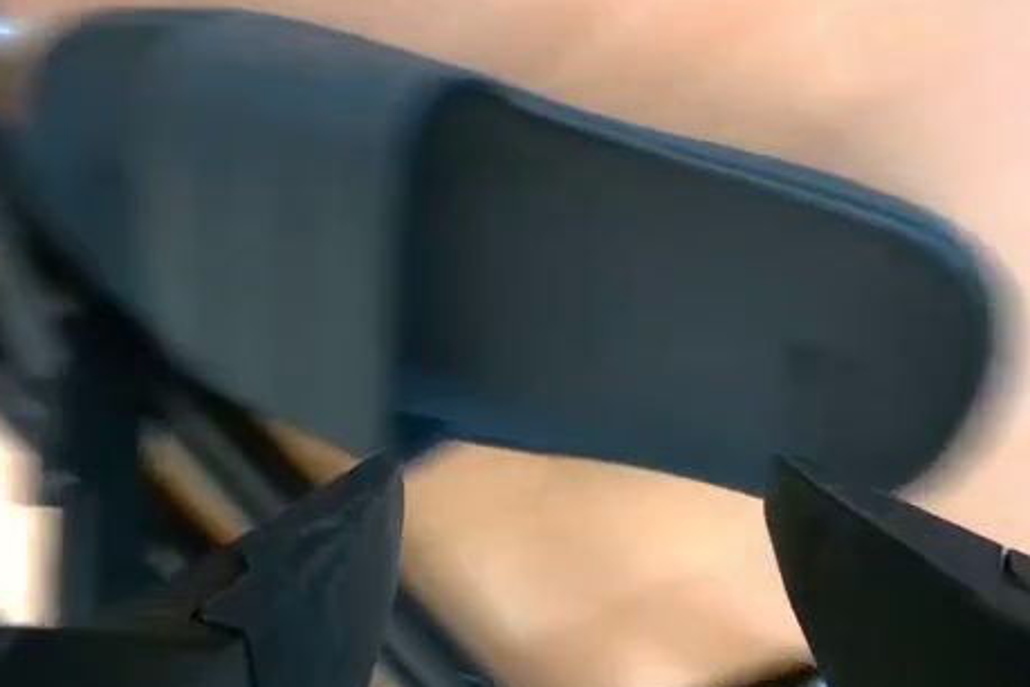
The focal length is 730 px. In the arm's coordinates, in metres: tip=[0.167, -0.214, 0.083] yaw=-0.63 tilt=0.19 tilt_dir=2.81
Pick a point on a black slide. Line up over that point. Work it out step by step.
Black slide: at (517, 281)
Where the gripper would land: (597, 326)
Gap right in the image ≈ -0.019 m
Gap up in the image ≈ 0.011 m
Image right, in the arm's axes = (cos(yaw), sin(yaw)) = (cos(-0.63), sin(-0.63)) = (0.808, -0.589)
Image up, in the arm's axes = (-sin(yaw), cos(yaw)) = (0.589, 0.808)
Move = gap right × image right + gap up × image up = -0.019 × (0.808, -0.589) + 0.011 × (0.589, 0.808) = (-0.009, 0.020) m
Goal = tip + move = (0.167, -0.214) + (-0.009, 0.020) = (0.158, -0.194) m
Distance to move = √((-0.009)² + 0.020²) = 0.022 m
Already lined up (within 0.02 m)? 0.022 ≥ 0.02, so no
